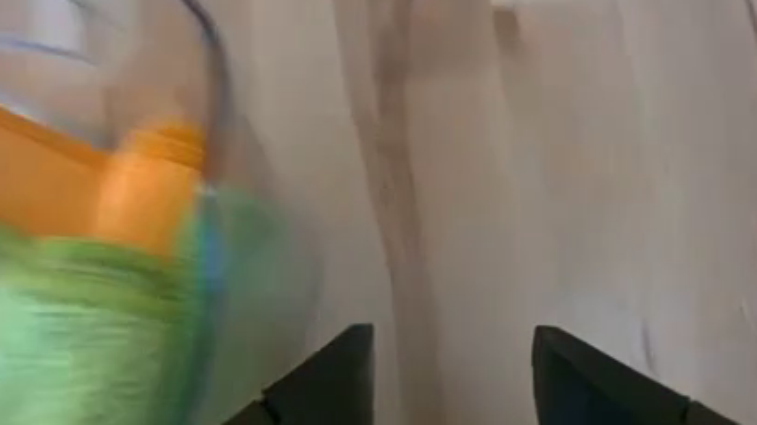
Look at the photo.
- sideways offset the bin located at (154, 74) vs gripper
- left: 10.2 cm
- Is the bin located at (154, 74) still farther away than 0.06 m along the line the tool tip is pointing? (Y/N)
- Y
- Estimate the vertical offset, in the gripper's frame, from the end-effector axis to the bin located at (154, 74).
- up: 3.9 cm
